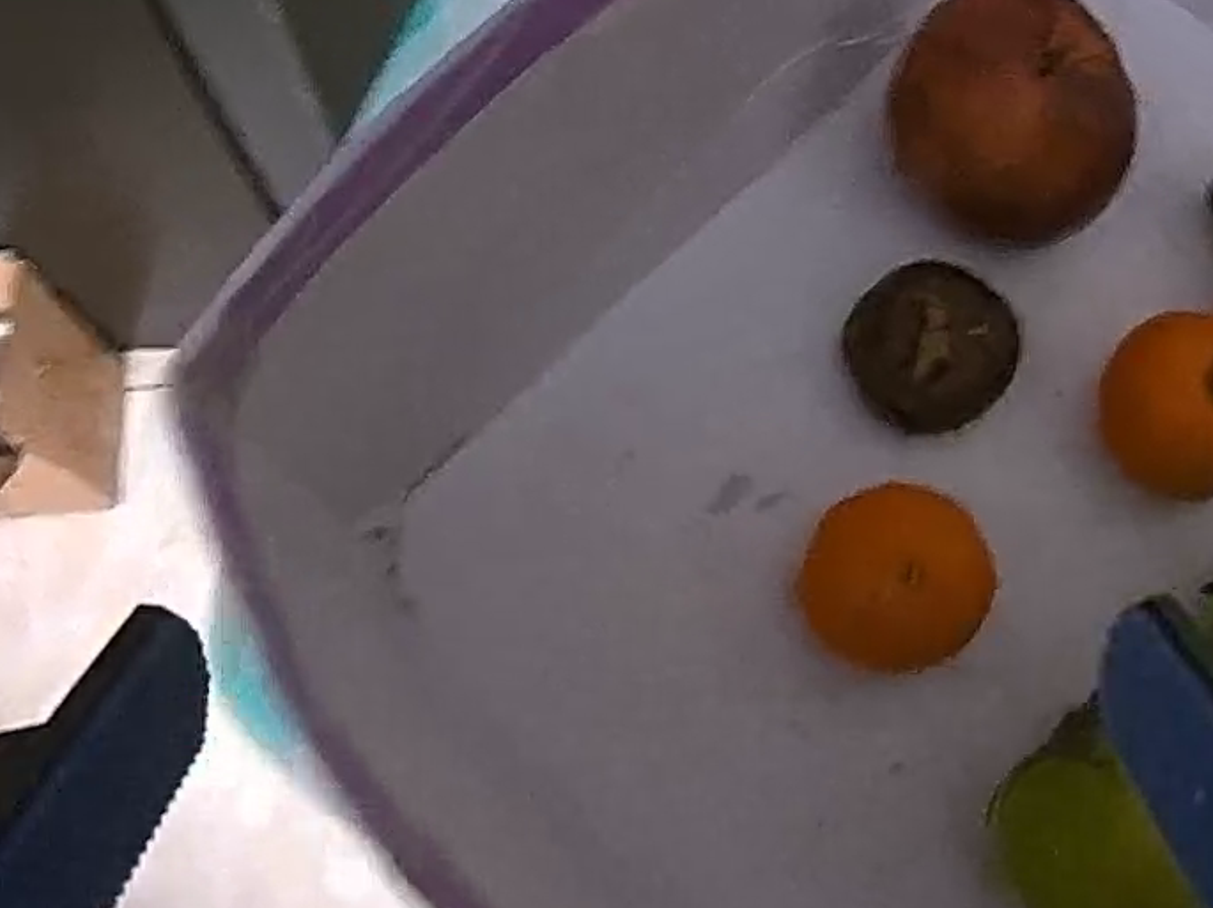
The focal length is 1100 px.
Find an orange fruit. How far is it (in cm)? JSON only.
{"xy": [893, 586], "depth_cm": 21.0}
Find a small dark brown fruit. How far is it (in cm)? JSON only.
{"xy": [932, 338], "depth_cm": 23.8}
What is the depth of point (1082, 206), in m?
0.241
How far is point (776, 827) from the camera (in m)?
0.218
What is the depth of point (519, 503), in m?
0.247
